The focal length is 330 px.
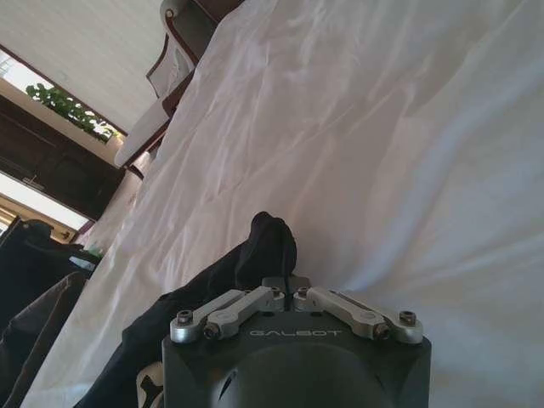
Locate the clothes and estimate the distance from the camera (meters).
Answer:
(264,246), 0.230 meters

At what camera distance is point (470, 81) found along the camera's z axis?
24.4cm

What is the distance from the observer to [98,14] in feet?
10.247

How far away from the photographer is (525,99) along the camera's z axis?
0.206 metres

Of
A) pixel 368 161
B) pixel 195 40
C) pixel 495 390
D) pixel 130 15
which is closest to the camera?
pixel 495 390

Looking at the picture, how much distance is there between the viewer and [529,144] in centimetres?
18.9

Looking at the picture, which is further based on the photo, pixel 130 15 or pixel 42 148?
pixel 42 148

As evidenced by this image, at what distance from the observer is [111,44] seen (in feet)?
10.917

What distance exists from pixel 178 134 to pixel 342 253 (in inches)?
26.85

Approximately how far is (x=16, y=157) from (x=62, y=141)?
0.559 meters

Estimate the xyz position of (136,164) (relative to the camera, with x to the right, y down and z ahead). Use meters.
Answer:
(-1.565, -0.507, 3.945)

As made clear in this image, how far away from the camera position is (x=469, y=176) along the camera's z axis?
204 millimetres

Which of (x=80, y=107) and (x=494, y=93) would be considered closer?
(x=494, y=93)

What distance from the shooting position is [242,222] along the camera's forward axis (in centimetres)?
35.2

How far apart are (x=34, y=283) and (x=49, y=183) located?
190.8cm

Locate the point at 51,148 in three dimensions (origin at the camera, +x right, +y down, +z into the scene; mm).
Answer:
(-2778, -755, 4224)

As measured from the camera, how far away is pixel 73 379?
44.6 cm

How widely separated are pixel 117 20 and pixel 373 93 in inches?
143.11
